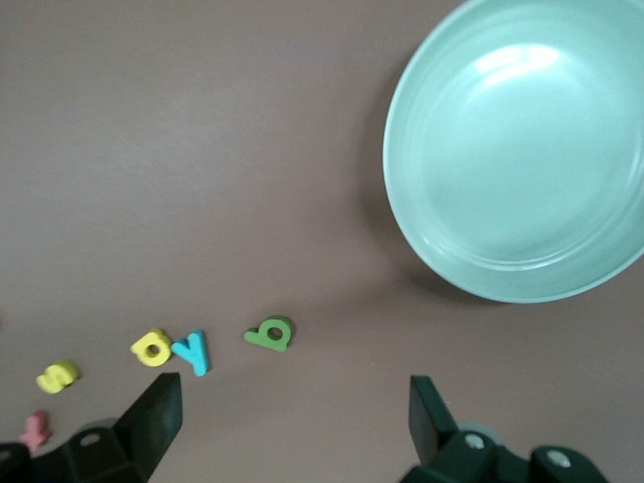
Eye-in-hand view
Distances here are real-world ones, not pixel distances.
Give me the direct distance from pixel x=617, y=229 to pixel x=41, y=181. It comes to 40.4 centimeters.
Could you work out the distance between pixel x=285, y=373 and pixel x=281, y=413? Approximately 3.5 centimeters.
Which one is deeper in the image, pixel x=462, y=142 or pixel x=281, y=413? The farther one is pixel x=281, y=413.
